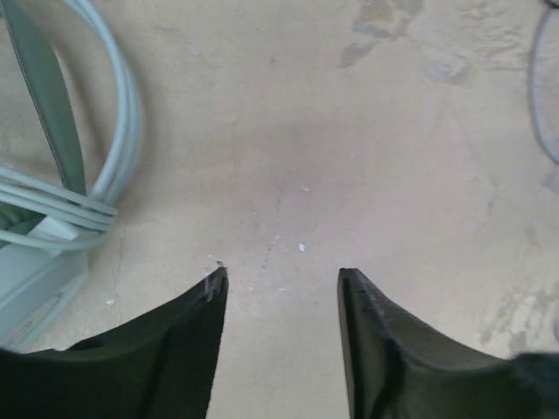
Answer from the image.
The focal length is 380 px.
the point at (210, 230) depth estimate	27cm
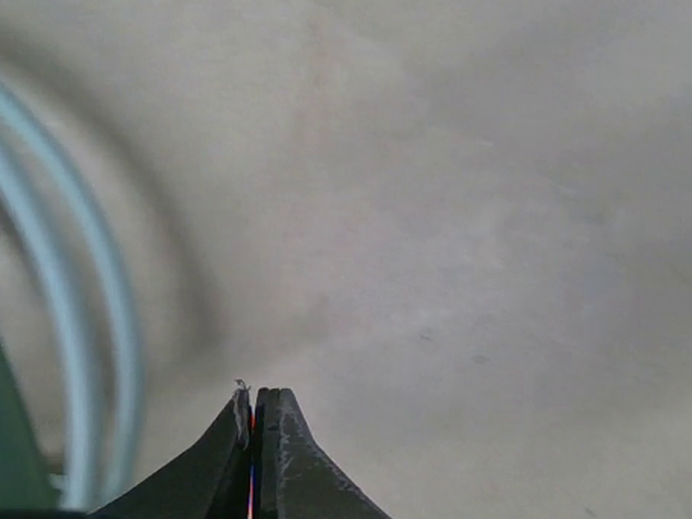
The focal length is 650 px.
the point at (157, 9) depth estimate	15cm
